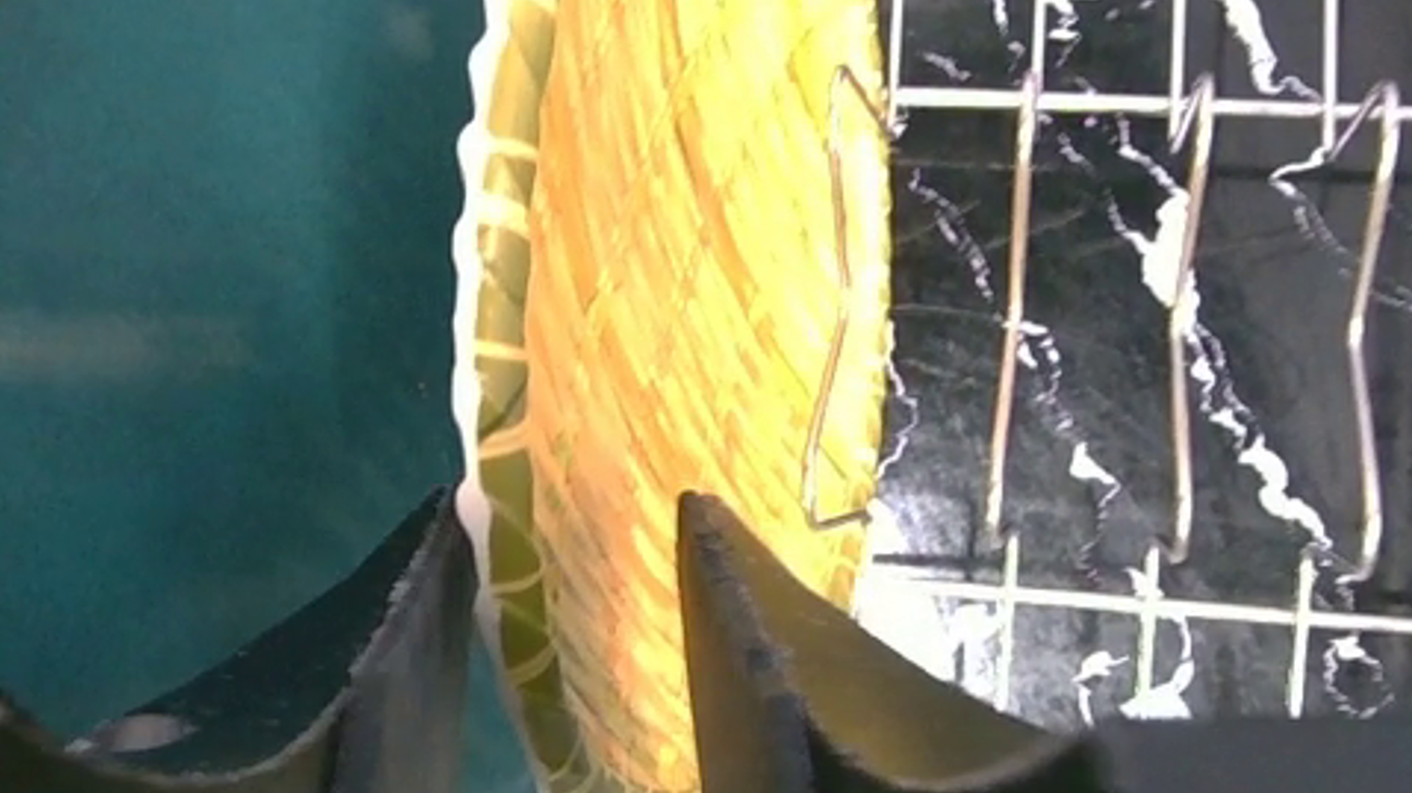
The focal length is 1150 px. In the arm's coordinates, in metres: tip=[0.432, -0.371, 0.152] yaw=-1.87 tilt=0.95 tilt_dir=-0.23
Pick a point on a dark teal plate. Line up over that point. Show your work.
Dark teal plate: pixel (107, 387)
Going straight down, the gripper lands at: (584, 525)
Error right in the picture ≈ -0.045 m
Error up in the picture ≈ 0.016 m
Picture right, in the arm's axes = (cos(yaw), sin(yaw)) = (cos(-1.87), sin(-1.87)) = (-0.295, -0.956)
Picture up, in the arm's axes = (-sin(yaw), cos(yaw)) = (0.956, -0.295)
Move = error right × picture right + error up × picture up = -0.045 × (-0.295, -0.956) + 0.016 × (0.956, -0.295) = (0.029, 0.038) m
New position = tip + move = (0.432, -0.371) + (0.029, 0.038) = (0.461, -0.333) m
Length of the move = √(0.029² + 0.038²) = 0.048 m
Lined up before moving (within 0.02 m)? 0.048 ≥ 0.02, so no
